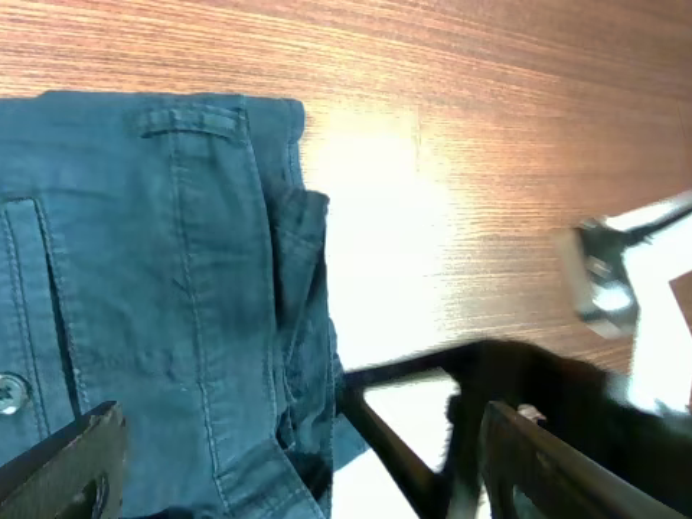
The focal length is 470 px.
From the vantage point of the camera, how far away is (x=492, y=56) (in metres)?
0.39

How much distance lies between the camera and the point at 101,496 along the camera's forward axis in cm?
8.4

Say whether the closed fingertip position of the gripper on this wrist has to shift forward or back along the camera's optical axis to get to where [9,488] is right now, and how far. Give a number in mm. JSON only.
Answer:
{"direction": "back", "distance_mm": 36}

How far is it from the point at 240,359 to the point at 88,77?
0.17 m

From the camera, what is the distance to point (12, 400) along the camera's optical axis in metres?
0.19

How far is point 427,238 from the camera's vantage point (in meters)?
0.36

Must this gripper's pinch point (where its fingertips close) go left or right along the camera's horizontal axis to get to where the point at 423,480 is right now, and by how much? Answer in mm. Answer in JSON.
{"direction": "right", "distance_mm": 33}

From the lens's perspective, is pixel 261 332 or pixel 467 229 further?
pixel 467 229

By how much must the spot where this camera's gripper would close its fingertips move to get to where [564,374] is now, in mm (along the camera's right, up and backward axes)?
(78, -2, -59)

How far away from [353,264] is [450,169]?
0.11 m

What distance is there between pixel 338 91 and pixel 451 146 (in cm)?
10.4

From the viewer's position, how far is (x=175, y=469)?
0.722 ft

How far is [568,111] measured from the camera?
43.4 centimetres

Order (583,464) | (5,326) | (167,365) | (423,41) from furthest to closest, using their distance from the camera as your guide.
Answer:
(423,41)
(167,365)
(5,326)
(583,464)

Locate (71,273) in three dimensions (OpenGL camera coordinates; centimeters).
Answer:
(-12.3, -0.6, -19.9)

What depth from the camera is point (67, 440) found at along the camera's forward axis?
72mm

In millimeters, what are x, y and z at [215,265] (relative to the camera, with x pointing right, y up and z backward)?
(-65, -3, -227)

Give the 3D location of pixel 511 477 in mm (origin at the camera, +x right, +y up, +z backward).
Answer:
(30, -40, -88)

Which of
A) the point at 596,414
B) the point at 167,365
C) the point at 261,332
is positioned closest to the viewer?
the point at 596,414

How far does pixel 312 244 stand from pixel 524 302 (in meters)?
0.24

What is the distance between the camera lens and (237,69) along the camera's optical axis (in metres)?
0.28

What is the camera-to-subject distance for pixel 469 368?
0.15 meters

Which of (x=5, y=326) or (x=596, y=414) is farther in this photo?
(x=5, y=326)

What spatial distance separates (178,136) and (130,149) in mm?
23

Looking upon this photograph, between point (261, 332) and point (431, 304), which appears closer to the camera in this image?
point (261, 332)

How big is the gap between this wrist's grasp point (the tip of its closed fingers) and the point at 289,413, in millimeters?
175

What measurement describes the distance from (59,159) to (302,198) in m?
0.12
